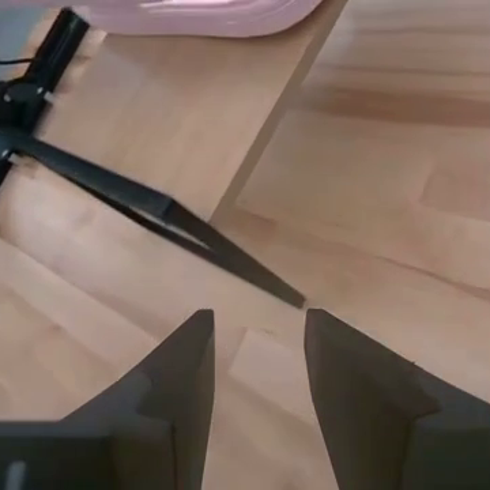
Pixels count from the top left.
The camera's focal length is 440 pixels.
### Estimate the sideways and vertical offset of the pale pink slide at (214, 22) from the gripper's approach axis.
1.8 cm left; 9.1 cm up

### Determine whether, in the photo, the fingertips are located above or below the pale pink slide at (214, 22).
Below

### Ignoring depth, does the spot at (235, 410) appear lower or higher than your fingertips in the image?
Lower

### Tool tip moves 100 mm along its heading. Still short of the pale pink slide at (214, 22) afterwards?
Yes

